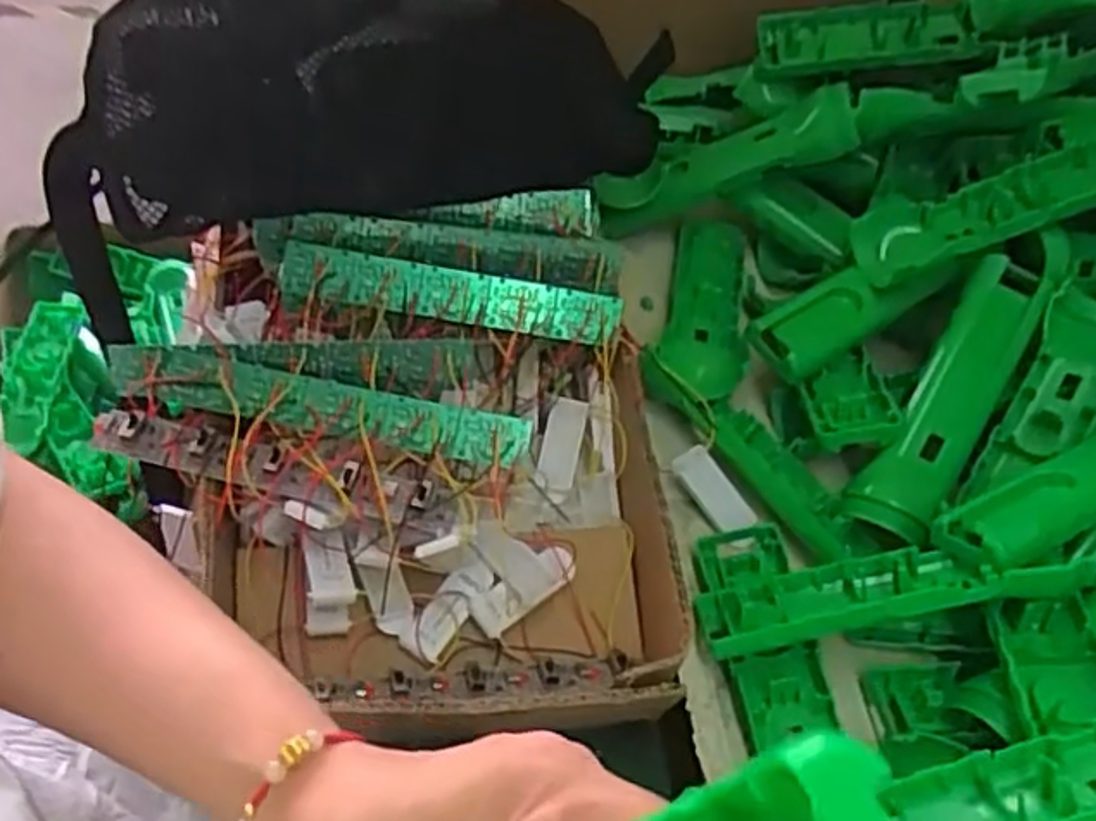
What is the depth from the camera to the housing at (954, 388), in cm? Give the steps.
Edge pixels: (1048, 233), (876, 530)
Physical span across the view: about 18.2 cm
Span in the image = sqrt((1048 - 876)^2 + (530 - 233)^2) = 343 px
Focal length: about 1010 px
Depth = focal length * physical span / span in the image = 1010 * 18.2 / 343 = 53.6 cm
